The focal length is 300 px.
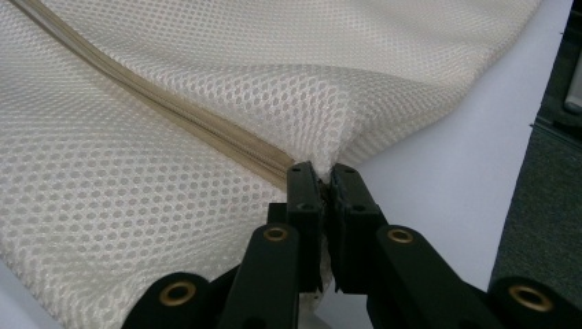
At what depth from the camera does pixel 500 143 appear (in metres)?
0.18

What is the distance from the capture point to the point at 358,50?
21.0cm

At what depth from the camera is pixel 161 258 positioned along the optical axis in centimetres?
9.8

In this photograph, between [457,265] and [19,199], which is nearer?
[19,199]

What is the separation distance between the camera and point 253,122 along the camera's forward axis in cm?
13.4

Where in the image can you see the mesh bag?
(170, 226)

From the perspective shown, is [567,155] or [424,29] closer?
[424,29]

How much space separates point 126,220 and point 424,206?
140 millimetres

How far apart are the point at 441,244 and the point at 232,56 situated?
0.17 metres

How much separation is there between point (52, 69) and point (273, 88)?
144mm

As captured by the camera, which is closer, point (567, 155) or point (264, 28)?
point (264, 28)

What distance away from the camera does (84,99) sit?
161mm

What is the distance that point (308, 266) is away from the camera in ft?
0.24

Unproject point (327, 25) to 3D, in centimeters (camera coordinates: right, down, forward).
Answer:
(2.8, -10.4, 22.3)

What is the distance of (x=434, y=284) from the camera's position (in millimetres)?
52

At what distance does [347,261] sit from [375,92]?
0.09 m

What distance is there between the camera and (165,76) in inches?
6.12

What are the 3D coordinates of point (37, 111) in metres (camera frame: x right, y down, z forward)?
(-0.119, -0.025, 0.140)
